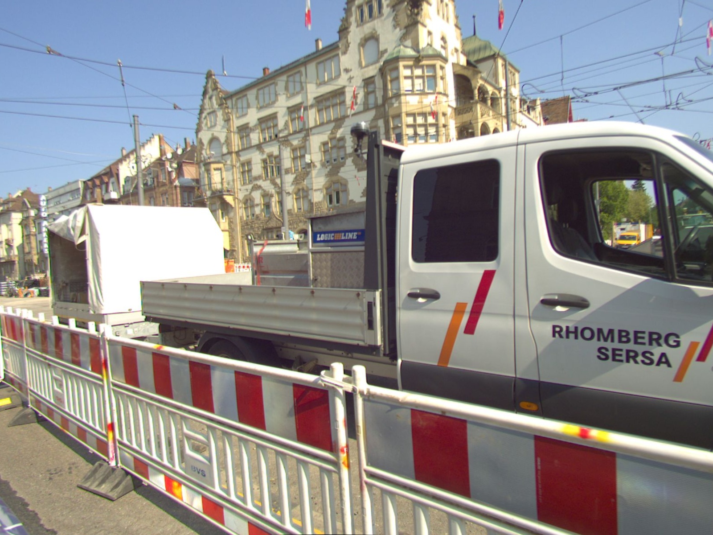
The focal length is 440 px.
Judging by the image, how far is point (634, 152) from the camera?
2587mm

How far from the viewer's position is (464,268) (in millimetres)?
2908

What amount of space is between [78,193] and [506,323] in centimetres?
8595

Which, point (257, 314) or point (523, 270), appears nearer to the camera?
point (523, 270)

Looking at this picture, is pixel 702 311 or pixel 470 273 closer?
pixel 702 311

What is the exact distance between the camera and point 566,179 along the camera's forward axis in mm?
2545

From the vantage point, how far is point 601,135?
8.25 ft

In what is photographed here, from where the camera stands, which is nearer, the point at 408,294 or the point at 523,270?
the point at 523,270

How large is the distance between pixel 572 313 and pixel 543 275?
0.83 ft

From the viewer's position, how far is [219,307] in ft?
14.1

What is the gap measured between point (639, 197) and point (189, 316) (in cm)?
402

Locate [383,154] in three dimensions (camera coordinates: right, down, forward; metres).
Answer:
(0.19, -0.79, 3.20)

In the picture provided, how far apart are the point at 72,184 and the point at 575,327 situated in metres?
87.6

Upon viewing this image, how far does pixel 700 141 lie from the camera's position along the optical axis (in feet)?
7.43

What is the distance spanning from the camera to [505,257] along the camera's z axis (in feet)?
9.07

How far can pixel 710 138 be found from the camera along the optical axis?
2274 mm

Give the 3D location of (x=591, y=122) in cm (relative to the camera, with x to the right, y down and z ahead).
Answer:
(131, -79, 257)

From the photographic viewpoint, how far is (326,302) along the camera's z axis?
11.4 feet

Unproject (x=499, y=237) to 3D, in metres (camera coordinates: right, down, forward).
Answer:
(0.87, -0.18, 2.78)

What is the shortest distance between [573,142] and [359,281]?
1660 millimetres

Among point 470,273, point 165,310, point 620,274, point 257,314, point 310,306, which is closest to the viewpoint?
point 620,274

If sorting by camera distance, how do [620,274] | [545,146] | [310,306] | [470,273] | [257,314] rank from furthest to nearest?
[257,314], [310,306], [470,273], [545,146], [620,274]

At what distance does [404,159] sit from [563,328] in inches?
63.9
